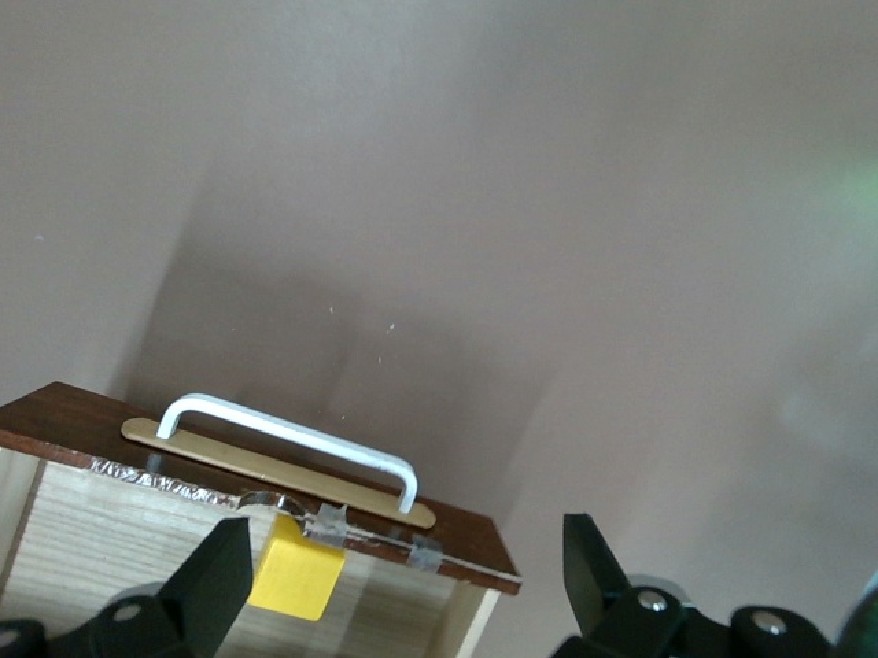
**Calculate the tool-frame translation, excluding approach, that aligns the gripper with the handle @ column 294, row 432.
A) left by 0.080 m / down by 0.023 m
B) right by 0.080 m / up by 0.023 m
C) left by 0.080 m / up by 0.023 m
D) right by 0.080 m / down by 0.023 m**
A

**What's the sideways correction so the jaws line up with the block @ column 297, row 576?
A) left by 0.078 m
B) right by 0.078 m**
A

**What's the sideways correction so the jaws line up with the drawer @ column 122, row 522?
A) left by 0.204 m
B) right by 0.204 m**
A

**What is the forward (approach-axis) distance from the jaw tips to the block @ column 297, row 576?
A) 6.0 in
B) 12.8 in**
A

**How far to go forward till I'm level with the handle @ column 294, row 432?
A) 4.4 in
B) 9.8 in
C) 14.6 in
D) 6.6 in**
D

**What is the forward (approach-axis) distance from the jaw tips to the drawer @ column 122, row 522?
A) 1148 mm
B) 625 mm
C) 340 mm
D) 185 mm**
D

